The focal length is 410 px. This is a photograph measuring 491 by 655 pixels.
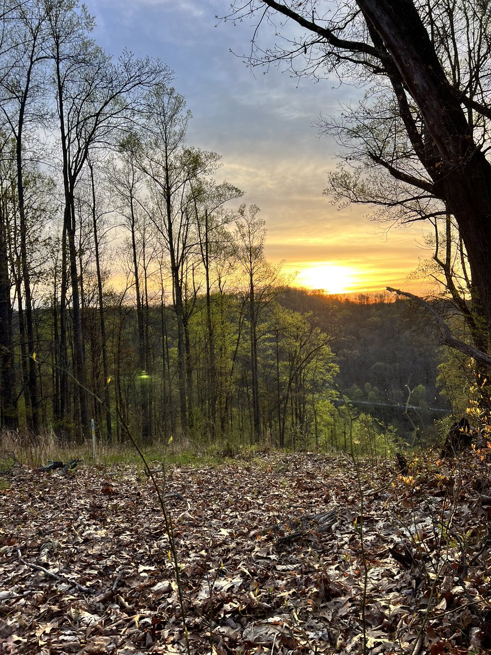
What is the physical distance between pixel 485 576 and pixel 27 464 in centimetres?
846

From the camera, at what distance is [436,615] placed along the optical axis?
2.26 metres

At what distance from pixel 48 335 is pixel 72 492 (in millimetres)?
18910

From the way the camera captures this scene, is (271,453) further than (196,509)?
Yes

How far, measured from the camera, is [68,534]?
450 centimetres

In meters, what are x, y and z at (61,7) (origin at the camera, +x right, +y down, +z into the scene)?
(-5.48, -9.55, 12.12)

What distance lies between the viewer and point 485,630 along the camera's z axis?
207 cm

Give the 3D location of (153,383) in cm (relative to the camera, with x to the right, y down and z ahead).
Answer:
(-496, 302, 2192)

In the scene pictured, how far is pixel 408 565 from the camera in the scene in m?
2.91

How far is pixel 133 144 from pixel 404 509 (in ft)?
55.5

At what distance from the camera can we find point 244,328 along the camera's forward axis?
2383 cm

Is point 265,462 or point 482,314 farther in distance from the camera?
point 265,462

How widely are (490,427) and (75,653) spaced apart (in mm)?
3601

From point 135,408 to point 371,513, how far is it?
22318 mm

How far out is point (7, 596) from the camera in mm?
3254

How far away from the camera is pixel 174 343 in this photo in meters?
29.3

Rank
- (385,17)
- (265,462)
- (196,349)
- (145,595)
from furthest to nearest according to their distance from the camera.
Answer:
(196,349)
(265,462)
(385,17)
(145,595)

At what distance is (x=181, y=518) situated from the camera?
4.96 metres

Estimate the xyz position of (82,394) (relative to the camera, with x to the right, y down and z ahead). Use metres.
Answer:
(-5.80, 2.40, 14.46)

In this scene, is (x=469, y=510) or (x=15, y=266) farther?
(x=15, y=266)

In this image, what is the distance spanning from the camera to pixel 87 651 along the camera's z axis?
100 inches

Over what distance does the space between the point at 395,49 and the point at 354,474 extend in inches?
230

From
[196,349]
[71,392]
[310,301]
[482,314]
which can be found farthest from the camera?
[310,301]
